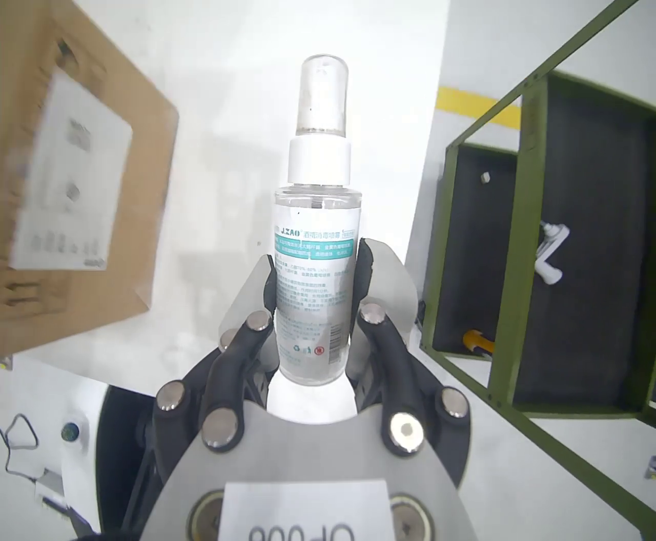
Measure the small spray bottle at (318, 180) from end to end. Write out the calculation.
Real size: about 15.0 cm
Endpoints: (308, 385), (325, 55)
Apparent size = sqrt((325 - 308)^2 + (385 - 55)^2) = 330 px
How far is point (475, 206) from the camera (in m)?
0.748
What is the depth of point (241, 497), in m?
0.047
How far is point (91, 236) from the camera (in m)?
0.191
